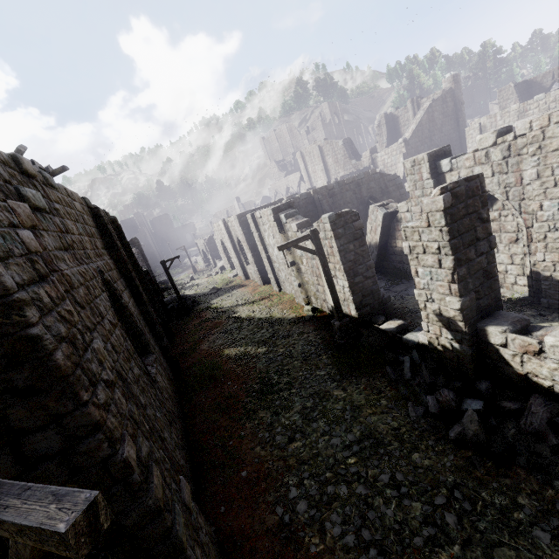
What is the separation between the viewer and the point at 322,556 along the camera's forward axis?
191 inches

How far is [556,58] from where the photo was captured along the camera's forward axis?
236 ft

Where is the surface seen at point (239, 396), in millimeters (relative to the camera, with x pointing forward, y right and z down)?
(10008, -1423, 4206)

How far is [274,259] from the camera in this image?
19125 mm

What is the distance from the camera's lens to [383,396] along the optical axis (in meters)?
7.95

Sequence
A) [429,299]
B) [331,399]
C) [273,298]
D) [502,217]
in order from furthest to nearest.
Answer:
1. [273,298]
2. [502,217]
3. [331,399]
4. [429,299]

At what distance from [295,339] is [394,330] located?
14.9 ft

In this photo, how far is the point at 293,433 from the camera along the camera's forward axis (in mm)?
7664

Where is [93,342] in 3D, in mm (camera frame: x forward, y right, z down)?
(4176, -2786, 946)

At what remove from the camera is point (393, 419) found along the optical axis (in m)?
7.09

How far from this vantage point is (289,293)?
63.4ft

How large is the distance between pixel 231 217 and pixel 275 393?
1874 centimetres

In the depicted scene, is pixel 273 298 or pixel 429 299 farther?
pixel 273 298

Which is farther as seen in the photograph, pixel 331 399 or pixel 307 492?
pixel 331 399

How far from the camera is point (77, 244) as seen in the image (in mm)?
7195

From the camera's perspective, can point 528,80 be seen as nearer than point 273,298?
No

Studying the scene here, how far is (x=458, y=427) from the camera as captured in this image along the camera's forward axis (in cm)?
608

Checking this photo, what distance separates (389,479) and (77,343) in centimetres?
623

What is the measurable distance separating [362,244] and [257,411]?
699 centimetres

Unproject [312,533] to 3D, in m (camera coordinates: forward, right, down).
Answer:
(5.23, 0.61, 4.75)

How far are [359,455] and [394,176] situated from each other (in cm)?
2199

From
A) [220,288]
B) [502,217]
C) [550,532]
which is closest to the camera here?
[550,532]

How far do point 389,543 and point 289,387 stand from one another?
5211mm
